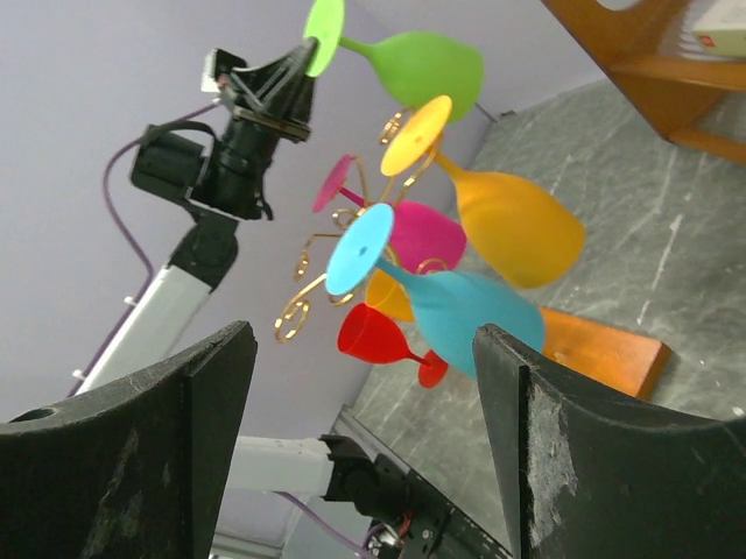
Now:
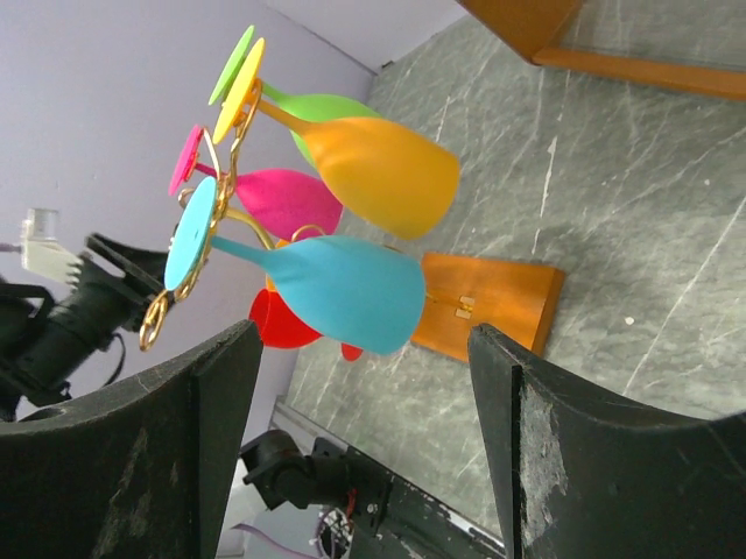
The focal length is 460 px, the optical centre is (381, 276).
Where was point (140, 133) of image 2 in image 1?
hidden
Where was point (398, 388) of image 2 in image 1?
[472, 424]
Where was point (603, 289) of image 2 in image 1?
[712, 374]
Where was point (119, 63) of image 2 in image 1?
hidden
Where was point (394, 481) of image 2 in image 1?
[453, 514]
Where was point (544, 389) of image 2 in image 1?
on the gripper
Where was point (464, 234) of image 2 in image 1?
[566, 290]
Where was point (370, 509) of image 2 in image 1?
[425, 534]
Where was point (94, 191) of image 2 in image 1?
hidden
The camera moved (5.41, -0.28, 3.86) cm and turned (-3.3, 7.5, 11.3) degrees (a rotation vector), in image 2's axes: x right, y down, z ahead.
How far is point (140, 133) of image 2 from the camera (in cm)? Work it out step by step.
Match in image 1: hidden, so can't triangulate
Depth by eye ≈ 75.6 cm
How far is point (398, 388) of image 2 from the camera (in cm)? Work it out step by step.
Match in image 1: (472, 424)
Lens distortion: small
Without the rotation = (472, 424) rotated by (3.3, -7.5, -11.3) degrees = (434, 379)
Parallax in x = 434 − 398 = 36 px
Pixels from centre = 434 − 381 = 53 px
Depth = (focal length × move right − pixels from centre × move ahead) / parallax = (460 × 5.41 − 53 × 3.86) / 36 = (2488.6 − 204.58) / 36 = 2284.02 / 36 = 63.4 cm
